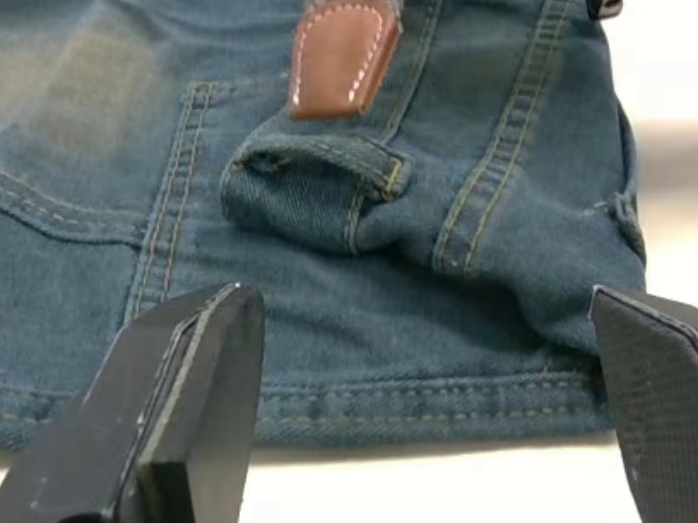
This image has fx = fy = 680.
Can you measure the spot at pixel column 81, row 108 to the spot at pixel column 620, row 301 (mm)? Reply in plain English.
Looks like 216 mm.
Determine the additional camera distance of the spot at pixel column 543, row 520 over the spot at pixel column 202, row 339. Use mm. Reply in plain English.
83 mm farther.
Estimate the distance from the camera to the spot at pixel column 81, row 108. Use mm. Reply in plain English.
Depth: 247 mm.
Using depth, how far is the spot at pixel column 202, row 339 from the spot at pixel column 159, row 105 (mm)? Reply in plain English.
Estimated: 200 mm.
nearer the camera? the spot at pixel column 680, row 317 or the spot at pixel column 462, row 354
Reply in plain English.
The spot at pixel column 680, row 317 is closest.
Give me the direct distance from the spot at pixel column 543, row 520 to the spot at pixel column 462, row 354. Use mm. Reply in plain English.
That's roughly 46 mm.
Could you estimate how far the spot at pixel column 620, row 301 is from the camera (mm)? Reply in plain English.
The spot at pixel column 620, row 301 sits about 89 mm away.
